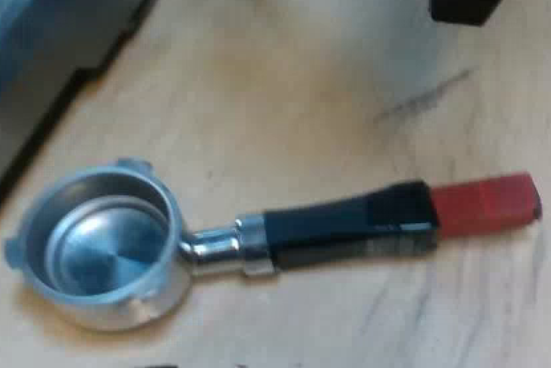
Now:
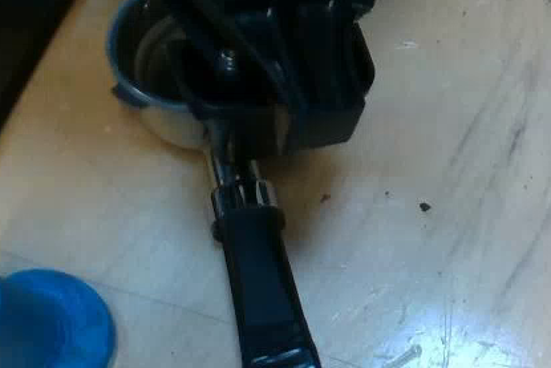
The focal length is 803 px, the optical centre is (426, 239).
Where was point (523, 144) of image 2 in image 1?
[428, 310]
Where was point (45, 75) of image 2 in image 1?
out of view
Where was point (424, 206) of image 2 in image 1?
out of view
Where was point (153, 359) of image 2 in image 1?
out of view
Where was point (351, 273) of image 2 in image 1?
out of view
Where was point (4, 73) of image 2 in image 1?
out of view
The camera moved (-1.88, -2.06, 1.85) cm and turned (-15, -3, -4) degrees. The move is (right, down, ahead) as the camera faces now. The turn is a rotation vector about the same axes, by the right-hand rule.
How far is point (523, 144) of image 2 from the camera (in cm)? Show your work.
In image 1: (428, 310)
Lens distortion: small
With the camera's turn undone = (428, 310) rotated by (15, 3, 4) degrees = (473, 100)
Disparity in x = 473 - 523 = -50 px
Pixels from centre = 473 - 426 = 47 px
Depth = (focal length * move right - pixels from centre * move ahead) / disparity = (803 * (-1.88) - 47 * 1.85) / (-50) = (-1509.64 - 86.95) / (-50) = -1596.59 / (-50) = 31.9 cm
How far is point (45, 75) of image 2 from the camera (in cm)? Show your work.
In image 1: out of view, so can't triangulate
Estimated depth ≈ 31.1 cm
